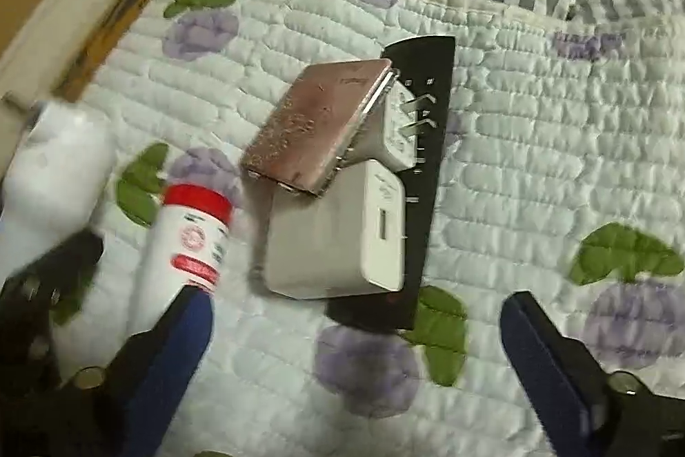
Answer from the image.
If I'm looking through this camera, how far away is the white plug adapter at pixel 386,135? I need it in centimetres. 17.2 centimetres
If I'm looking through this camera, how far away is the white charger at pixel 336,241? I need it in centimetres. 15.8 centimetres
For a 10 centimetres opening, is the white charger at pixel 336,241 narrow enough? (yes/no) Yes
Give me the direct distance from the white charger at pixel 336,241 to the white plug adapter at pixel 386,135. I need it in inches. 1.9 inches
